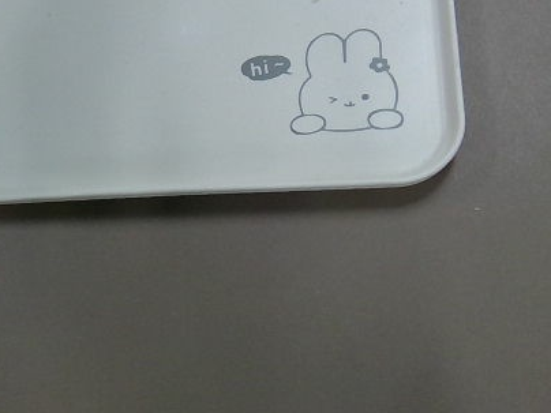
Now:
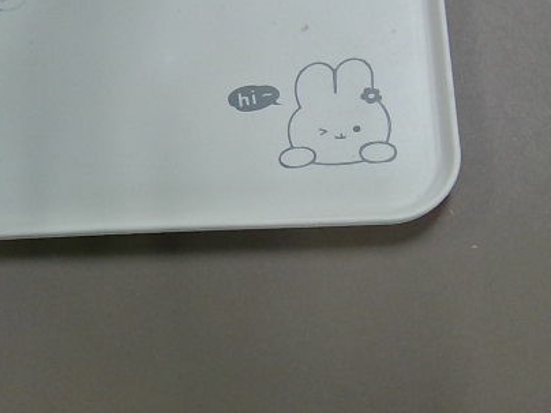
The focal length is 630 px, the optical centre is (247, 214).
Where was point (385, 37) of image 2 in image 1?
[393, 8]
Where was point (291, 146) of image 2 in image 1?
[301, 113]
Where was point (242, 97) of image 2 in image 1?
[254, 67]
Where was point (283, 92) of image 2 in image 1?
[294, 61]
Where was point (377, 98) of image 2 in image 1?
[385, 68]
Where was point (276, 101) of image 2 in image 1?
[287, 70]
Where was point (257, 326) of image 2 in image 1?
[268, 284]
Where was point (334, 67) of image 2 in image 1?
[344, 37]
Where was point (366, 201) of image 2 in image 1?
[373, 165]
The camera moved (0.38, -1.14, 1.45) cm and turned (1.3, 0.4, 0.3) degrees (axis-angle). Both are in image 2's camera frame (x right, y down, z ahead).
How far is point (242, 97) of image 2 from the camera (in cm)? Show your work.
Match in image 1: (254, 67)
Lens distortion: small
Corrected for the turn = (254, 67) rotated by (-1.3, -0.4, -0.3) degrees = (249, 82)
Shift in y = 82 − 97 = -15 px
Pixels from centre = 82 − 214 = -132 px
Depth = (focal length × move down − pixels from centre × move ahead) / shift = (630 × (-1.14) − (-132) × 1.45) / (-15) = (-718.2 − (-191.4)) / (-15) = -526.8 / (-15) = 35.1 cm
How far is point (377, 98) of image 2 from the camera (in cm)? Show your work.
Match in image 1: (385, 68)
Lens distortion: small
Corrected for the turn = (385, 68) rotated by (-1.3, -0.4, -0.3) degrees = (379, 82)
Shift in y = 82 − 98 = -16 px
Pixels from centre = 82 − 214 = -132 px
Depth = (focal length × move down − pixels from centre × move ahead) / shift = (630 × (-1.14) − (-132) × 1.45) / (-16) = (-718.2 − (-191.4)) / (-16) = -526.8 / (-16) = 32.9 cm
